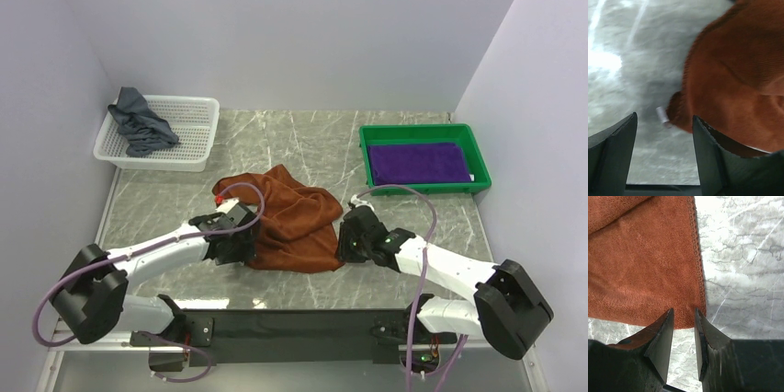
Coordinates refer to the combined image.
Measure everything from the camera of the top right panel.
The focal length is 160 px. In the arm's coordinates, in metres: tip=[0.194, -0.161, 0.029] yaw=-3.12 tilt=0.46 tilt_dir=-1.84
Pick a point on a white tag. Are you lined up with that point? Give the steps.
White tag: at (662, 116)
Spot straight below the gripper: (662, 106)
Offset right in the image ≈ -0.001 m
Offset up in the image ≈ -0.009 m
Image right, in the arm's axes = (cos(yaw), sin(yaw)) = (cos(-3.12), sin(-3.12)) = (-1.000, -0.022)
Image up, in the arm's axes = (-sin(yaw), cos(yaw)) = (0.022, -1.000)
Move = offset right × image right + offset up × image up = -0.001 × (-1.000, -0.022) + (-0.009) × (0.022, -1.000) = (0.001, 0.009) m
Goal = tip + move = (0.194, -0.161) + (0.001, 0.009) = (0.195, -0.152) m
Distance to move = √(0.001² + 0.009²) = 0.009 m
Lined up (within 0.02 m)? 0.009 < 0.02, so yes
